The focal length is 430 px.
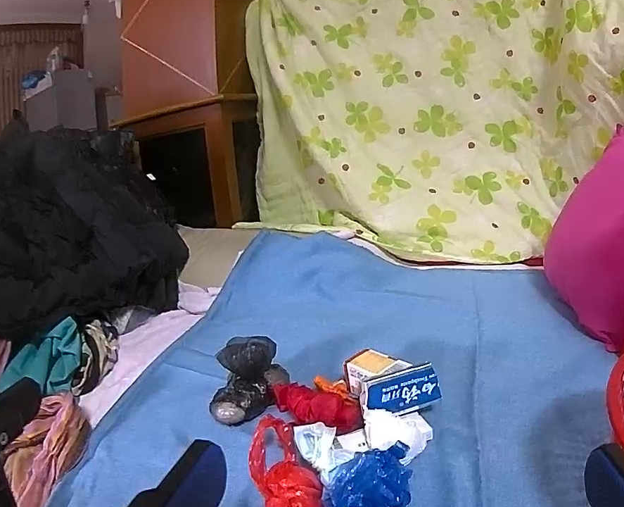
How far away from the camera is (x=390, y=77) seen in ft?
3.89

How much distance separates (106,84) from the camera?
456.0 centimetres

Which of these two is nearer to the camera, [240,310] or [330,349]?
[330,349]

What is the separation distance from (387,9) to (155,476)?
1.28 metres

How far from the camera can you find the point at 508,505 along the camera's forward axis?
1.107 feet

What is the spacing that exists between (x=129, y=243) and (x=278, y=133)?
694 mm

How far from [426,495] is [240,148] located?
3.810 feet

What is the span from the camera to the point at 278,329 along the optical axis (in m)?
0.77

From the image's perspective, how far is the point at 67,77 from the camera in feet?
13.38

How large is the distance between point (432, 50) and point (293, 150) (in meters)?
0.52

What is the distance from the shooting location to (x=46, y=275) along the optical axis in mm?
727

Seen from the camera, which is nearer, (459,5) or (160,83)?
(459,5)

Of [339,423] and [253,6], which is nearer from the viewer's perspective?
[339,423]

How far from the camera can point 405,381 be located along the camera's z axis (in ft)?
1.51

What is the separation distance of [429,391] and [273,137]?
3.487 feet

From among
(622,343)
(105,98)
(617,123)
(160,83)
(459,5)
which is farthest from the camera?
(105,98)

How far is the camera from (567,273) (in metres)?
0.68

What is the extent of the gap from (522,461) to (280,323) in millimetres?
497

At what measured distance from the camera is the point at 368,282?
0.91m

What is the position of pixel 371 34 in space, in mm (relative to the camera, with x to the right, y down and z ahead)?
(144, -666, 1181)

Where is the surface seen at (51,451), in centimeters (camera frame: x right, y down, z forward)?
(-38.1, 24.7, 47.8)

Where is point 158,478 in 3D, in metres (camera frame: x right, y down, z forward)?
(-0.201, 0.261, 0.455)

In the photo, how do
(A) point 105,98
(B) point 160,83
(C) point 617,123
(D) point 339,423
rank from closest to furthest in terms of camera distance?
(D) point 339,423, (C) point 617,123, (B) point 160,83, (A) point 105,98
